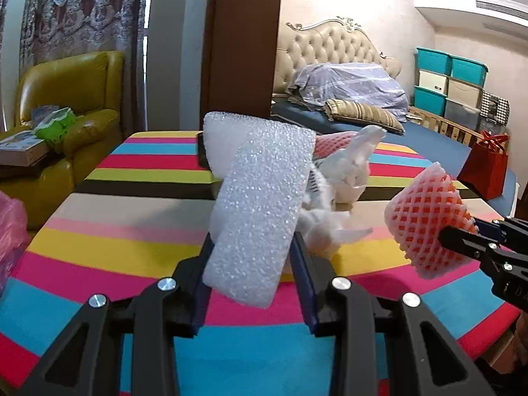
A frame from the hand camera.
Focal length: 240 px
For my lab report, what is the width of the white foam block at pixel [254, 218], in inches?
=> 1.3 inches
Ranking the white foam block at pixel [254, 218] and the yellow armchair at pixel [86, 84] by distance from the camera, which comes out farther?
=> the yellow armchair
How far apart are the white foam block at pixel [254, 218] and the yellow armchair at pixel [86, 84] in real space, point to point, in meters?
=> 1.594 meters
